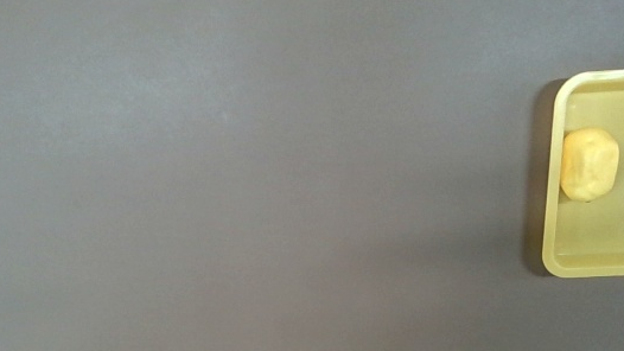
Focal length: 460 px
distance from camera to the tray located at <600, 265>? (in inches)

24.2

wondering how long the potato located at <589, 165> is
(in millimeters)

89

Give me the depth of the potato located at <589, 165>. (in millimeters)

562

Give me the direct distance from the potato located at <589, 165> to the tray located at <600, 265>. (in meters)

0.145

